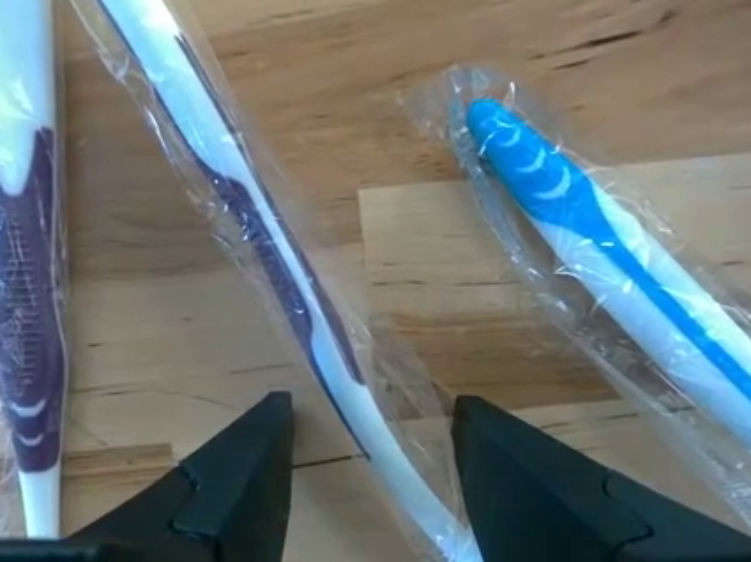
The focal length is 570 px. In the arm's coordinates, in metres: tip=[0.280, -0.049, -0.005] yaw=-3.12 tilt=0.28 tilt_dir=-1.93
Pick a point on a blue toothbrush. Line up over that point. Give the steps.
Blue toothbrush: pixel (647, 292)
Going straight down, the gripper lands at: (372, 422)
Offset right in the picture ≈ 0.046 m
Offset up in the picture ≈ 0.025 m
Picture right, in the arm's axes = (cos(yaw), sin(yaw)) = (cos(-3.12), sin(-3.12)) = (-1.000, -0.022)
Picture up, in the arm's axes = (-sin(yaw), cos(yaw)) = (0.022, -1.000)
Move = offset right × picture right + offset up × picture up = 0.046 × (-1.000, -0.022) + 0.025 × (0.022, -1.000) = (-0.045, -0.026) m
New position = tip + move = (0.280, -0.049) + (-0.045, -0.026) = (0.235, -0.075) m
Length of the move = √((-0.045)² + (-0.026)²) = 0.052 m
Lined up before moving (within 0.02 m)? 0.052 ≥ 0.02, so no
